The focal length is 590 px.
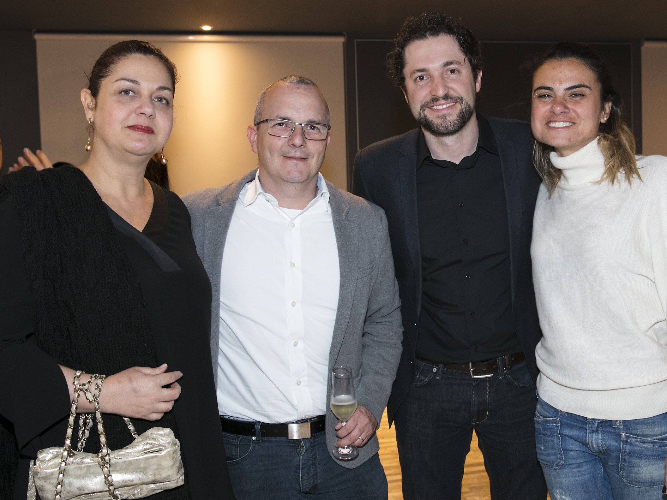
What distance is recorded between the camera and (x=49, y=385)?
4.44 ft

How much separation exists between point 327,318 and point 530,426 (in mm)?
902

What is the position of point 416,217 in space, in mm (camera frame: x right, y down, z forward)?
(328, -129, 2308)

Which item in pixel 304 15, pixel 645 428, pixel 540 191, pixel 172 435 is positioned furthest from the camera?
pixel 304 15

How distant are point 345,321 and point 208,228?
1.87ft

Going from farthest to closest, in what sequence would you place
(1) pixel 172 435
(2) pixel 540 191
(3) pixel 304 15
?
(3) pixel 304 15 > (2) pixel 540 191 > (1) pixel 172 435

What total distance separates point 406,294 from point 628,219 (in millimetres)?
853

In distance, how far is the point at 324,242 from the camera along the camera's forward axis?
80.9 inches

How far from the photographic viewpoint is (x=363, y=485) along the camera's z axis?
1.99m

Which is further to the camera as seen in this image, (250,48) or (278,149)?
(250,48)

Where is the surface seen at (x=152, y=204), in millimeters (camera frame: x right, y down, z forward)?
(-551, -139, 1793)

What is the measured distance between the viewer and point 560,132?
77.3 inches

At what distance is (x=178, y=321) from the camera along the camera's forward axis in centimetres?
161

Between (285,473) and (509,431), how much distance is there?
34.1 inches

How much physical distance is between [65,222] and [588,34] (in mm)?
8727

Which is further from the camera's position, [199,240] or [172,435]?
[199,240]

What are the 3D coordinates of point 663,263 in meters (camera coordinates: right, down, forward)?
(0.99, 0.04, 1.74)

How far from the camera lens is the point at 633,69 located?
8.81 m

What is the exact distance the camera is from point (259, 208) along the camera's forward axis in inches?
81.7

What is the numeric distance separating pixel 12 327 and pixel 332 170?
687 cm

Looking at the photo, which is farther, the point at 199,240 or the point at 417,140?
the point at 417,140

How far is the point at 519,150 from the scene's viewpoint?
2.31 metres

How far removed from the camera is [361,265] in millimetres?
2052
